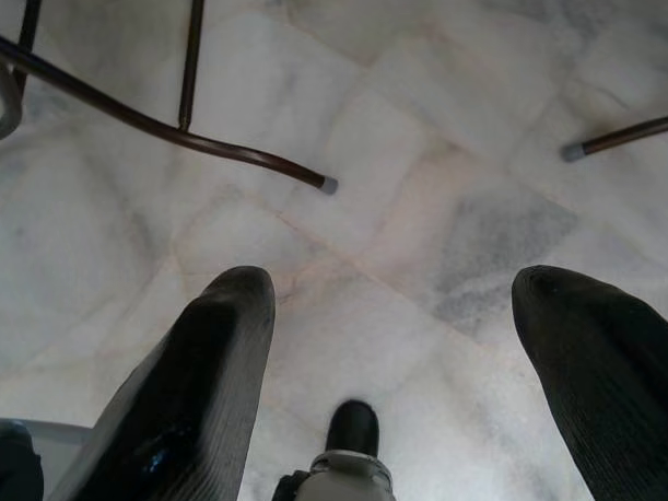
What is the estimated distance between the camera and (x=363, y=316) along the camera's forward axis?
0.664 metres

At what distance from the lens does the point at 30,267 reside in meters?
0.751

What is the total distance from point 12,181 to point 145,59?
13.30 inches

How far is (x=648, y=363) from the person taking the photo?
61mm

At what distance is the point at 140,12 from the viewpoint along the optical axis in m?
0.857

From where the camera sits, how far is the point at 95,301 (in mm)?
714

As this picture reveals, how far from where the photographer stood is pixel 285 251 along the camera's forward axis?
0.698 m

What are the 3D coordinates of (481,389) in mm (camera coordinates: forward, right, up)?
(628, 210, -199)

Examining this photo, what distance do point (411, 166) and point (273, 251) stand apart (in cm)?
26.0

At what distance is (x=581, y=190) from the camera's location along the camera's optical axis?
26.90 inches

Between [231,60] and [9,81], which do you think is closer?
[9,81]

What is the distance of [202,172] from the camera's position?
0.746 meters

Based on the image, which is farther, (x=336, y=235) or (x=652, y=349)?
(x=336, y=235)

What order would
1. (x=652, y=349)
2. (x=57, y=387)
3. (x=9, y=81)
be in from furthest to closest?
(x=57, y=387), (x=9, y=81), (x=652, y=349)

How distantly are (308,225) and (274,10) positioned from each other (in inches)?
17.40

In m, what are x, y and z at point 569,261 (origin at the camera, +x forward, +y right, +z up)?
(0.659, 0.352, -0.017)

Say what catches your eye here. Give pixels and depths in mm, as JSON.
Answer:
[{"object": "floor", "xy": [421, 189], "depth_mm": 703}]

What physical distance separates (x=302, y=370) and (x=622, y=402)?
61.6 centimetres
